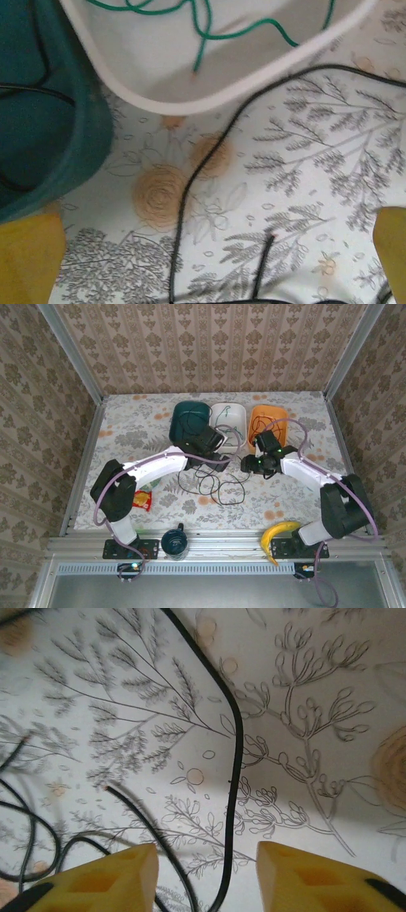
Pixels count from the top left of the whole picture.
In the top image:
Query: Lateral offset, tool tip to the pale cloth located at (337, 160) (cm)? Roughly is fine. Digits only. Positive means right.
Result: 8
Query: to get to the white tub located at (154, 73), which way does the gripper go and how far on each axis
Report lengths in cm. Roughly is fine. Digits only. Count right and down and forward as positive.
Result: -4, 0, 14
Query: So how far away from us is the pale cloth located at (337, 160) in this picture (cm)? Roughly is fine. Digits only.
Result: 20
